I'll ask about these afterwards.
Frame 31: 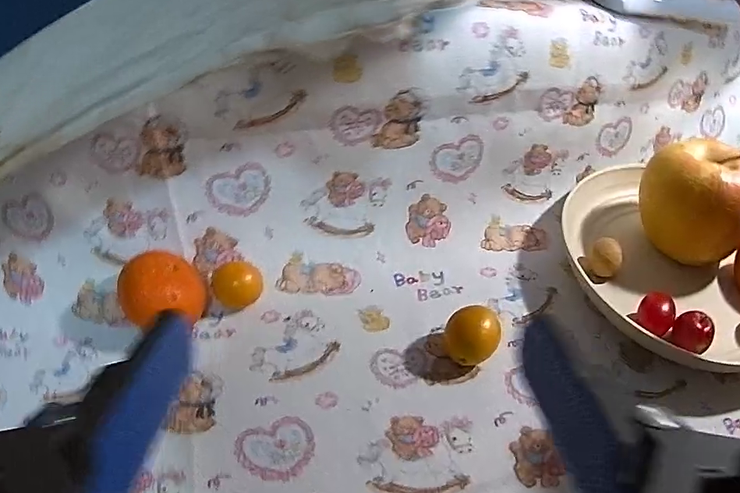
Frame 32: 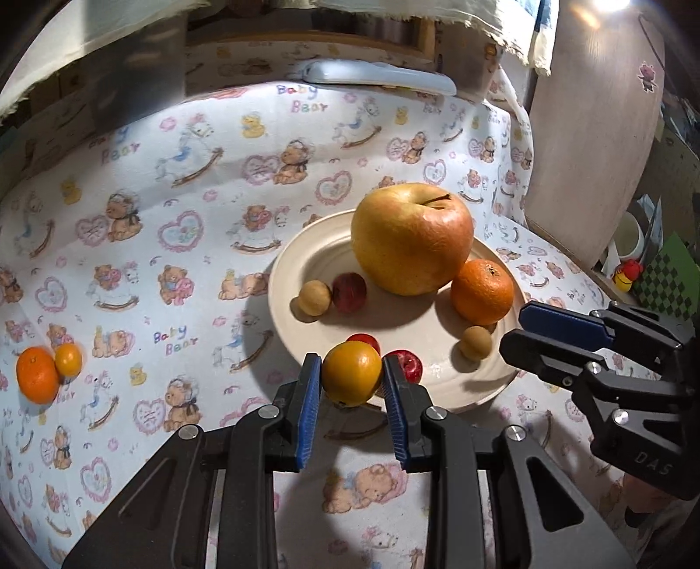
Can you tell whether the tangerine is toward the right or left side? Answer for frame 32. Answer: right
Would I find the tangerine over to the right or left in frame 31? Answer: left
